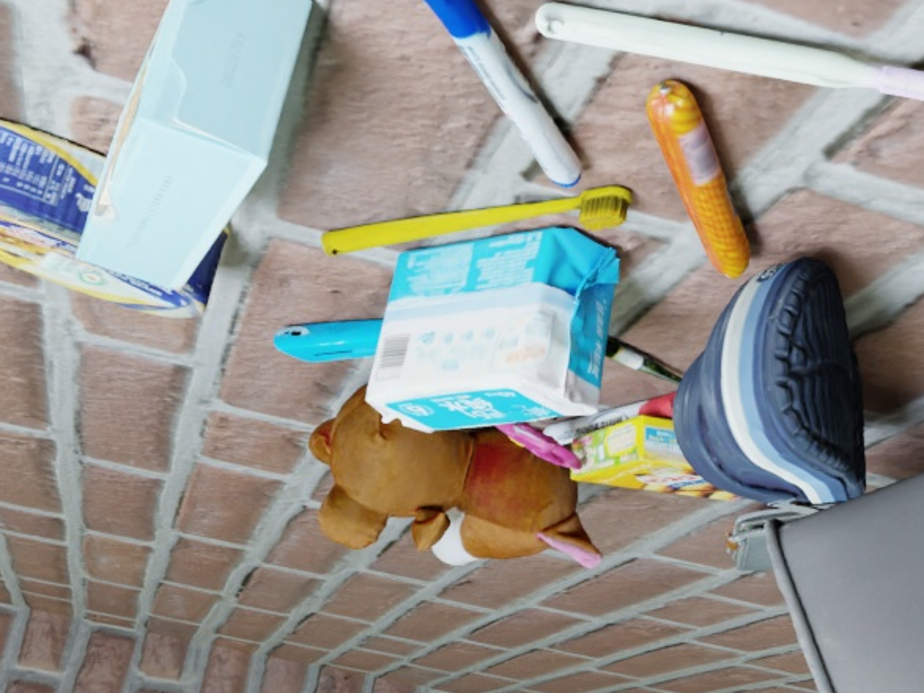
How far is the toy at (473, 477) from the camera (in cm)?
101.6
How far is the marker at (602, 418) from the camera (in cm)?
97.0
